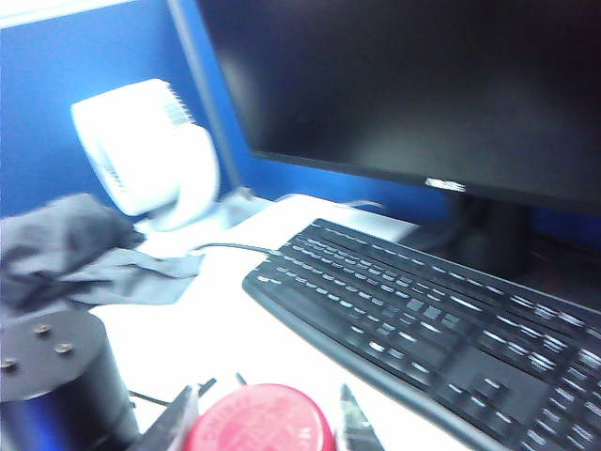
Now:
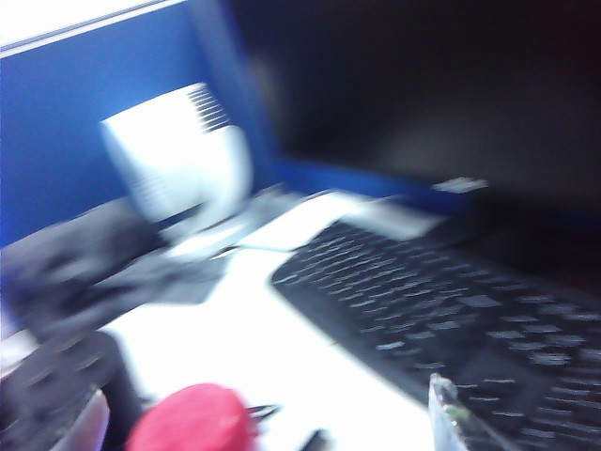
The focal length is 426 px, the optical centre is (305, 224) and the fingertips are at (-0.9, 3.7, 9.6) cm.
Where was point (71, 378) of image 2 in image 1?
[48, 362]
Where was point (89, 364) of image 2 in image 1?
[70, 347]
